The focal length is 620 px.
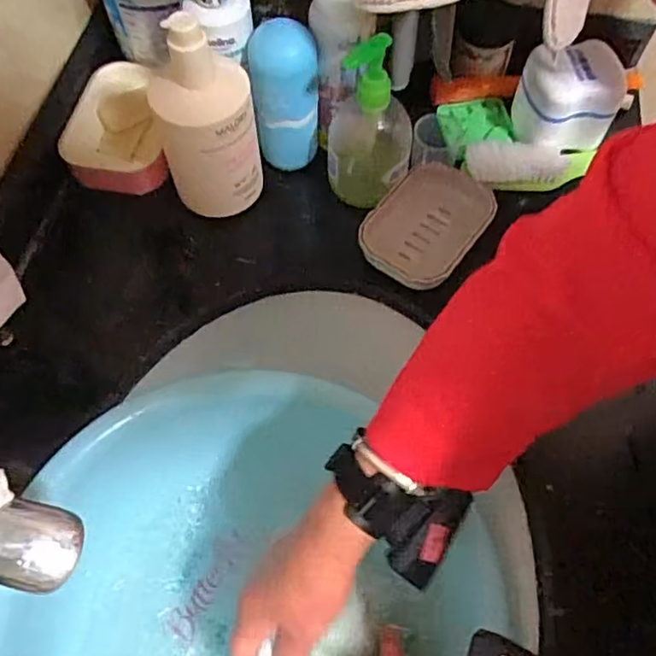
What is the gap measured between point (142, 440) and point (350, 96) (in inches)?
12.96

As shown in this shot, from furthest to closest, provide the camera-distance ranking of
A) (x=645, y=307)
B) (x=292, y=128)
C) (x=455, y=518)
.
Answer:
(x=292, y=128), (x=455, y=518), (x=645, y=307)

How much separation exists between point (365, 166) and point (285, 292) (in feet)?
0.496

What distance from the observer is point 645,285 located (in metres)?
0.278

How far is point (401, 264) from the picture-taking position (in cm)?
51.9

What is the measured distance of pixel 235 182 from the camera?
50.6 centimetres

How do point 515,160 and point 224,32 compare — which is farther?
point 515,160

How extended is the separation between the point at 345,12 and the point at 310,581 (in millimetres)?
397

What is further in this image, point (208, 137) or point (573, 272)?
point (208, 137)

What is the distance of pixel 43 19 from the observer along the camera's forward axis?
52.6 cm

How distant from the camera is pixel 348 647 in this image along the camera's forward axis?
42.4 centimetres

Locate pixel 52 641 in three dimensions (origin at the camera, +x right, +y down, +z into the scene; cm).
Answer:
(-20.0, 22.8, 44.8)

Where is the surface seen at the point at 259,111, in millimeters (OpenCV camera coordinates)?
(-56, -177, 506)

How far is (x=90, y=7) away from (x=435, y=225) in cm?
38.8

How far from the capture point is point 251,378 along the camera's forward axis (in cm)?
49.1

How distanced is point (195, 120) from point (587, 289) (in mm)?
300

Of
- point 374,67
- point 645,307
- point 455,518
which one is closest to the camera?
point 645,307

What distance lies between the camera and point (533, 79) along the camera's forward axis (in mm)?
522

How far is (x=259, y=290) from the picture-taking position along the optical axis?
52.3 cm

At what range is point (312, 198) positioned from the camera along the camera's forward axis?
555mm

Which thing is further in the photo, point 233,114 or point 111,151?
point 111,151

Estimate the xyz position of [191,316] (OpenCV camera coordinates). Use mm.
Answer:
(-113, -10, 512)
